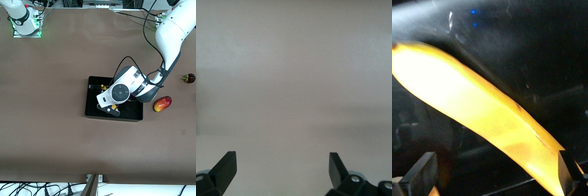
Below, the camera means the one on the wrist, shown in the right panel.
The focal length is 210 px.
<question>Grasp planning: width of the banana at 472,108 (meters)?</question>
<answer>0.039</answer>
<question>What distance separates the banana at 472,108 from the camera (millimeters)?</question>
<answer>161</answer>
